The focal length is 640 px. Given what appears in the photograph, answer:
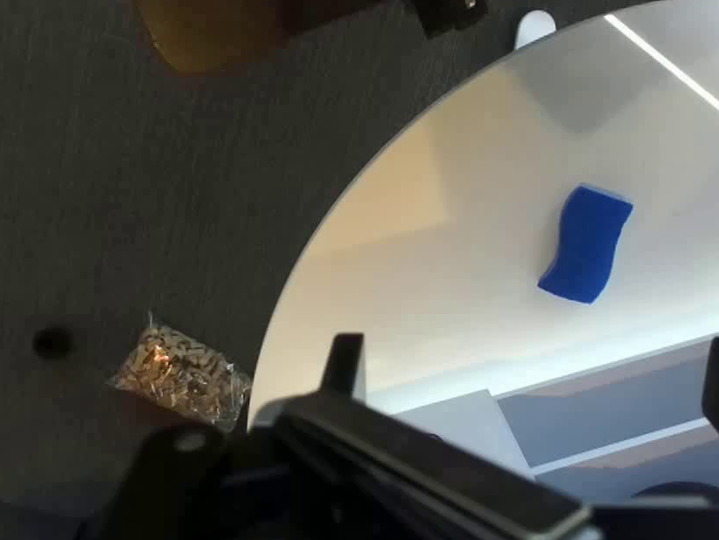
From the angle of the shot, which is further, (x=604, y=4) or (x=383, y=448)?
(x=604, y=4)

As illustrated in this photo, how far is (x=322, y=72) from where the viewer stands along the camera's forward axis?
1334mm

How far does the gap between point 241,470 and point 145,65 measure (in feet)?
4.389

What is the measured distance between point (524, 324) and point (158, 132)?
964 millimetres

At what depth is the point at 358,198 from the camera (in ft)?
2.028

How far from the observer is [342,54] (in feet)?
4.332

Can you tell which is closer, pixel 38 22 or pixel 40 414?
pixel 38 22

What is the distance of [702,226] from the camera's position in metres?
0.645

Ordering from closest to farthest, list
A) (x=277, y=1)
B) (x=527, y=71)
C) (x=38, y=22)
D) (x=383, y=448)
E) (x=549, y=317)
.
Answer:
(x=383, y=448) → (x=277, y=1) → (x=527, y=71) → (x=549, y=317) → (x=38, y=22)

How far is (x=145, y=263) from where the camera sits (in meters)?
1.465

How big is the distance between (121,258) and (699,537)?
58.67 inches

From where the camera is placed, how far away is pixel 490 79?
59.1 cm

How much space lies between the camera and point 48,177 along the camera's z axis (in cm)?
137.7

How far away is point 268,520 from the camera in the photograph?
0.350 ft

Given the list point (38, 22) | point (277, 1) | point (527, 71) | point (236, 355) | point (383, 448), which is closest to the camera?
point (383, 448)

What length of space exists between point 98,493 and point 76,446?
0.145 m

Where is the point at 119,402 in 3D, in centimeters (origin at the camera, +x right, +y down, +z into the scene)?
(-56.6, 31.6, 158.5)

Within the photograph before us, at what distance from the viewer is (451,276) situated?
0.648 metres

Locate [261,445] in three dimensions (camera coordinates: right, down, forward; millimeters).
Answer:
(-17, 30, 111)

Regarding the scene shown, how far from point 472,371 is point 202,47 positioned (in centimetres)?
42.6

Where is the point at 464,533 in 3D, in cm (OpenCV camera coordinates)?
(1.3, 3.2, 7.8)

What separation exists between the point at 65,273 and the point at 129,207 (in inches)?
8.27
